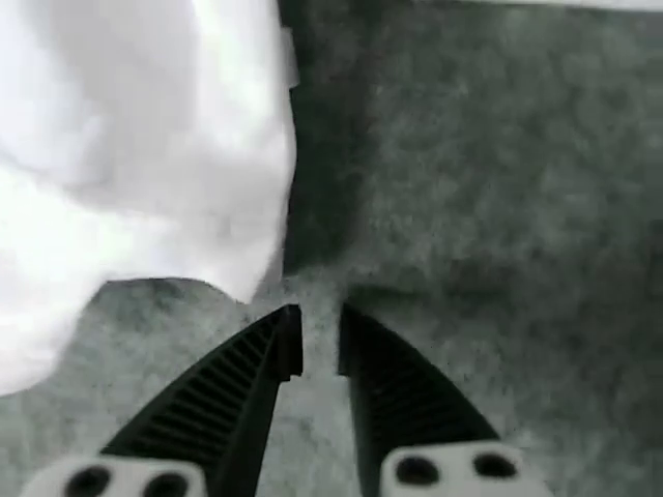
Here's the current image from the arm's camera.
How far does the camera sit from the bare tabletop at (497, 186)?
=> 12.5 cm
Need to know the nearer one: point (94, 477) or point (381, 233).
=> Point (94, 477)
Camera-to-point (513, 185) range?
=> 12.4 cm
Please compute the straight-line distance between the bare tabletop at (497, 186) and point (455, 440).
=> 7.0 cm
Estimate the real-world distance between point (351, 471) and point (208, 157).
=> 10.7 cm
Camera-to-point (380, 134) range?
=> 13.2 cm
Which is closer to the camera if you compare point (208, 157) and point (455, 440)?
=> Point (455, 440)
